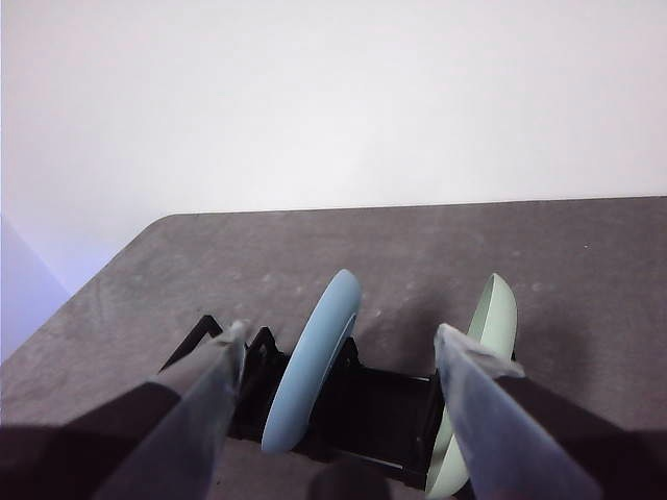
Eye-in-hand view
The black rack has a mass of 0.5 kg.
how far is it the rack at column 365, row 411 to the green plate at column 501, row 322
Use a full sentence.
The distance from the rack at column 365, row 411 to the green plate at column 501, row 322 is 9.5 inches.
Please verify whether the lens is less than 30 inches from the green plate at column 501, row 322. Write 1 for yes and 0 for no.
1
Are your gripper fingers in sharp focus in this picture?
no, they are blurry
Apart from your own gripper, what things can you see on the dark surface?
two plates and a black rack
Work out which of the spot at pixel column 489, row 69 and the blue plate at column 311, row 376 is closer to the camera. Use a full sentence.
Comparing the spot at pixel column 489, row 69 and the blue plate at column 311, row 376, the smaller distance from the camera belongs to the blue plate at column 311, row 376.
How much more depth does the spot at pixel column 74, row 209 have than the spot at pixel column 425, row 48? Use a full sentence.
Taking the spot at pixel column 425, row 48 as the reference, the spot at pixel column 74, row 209 is farther away by 21.0 inches.
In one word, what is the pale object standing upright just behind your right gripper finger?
plate
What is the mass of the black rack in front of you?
0.5 kg
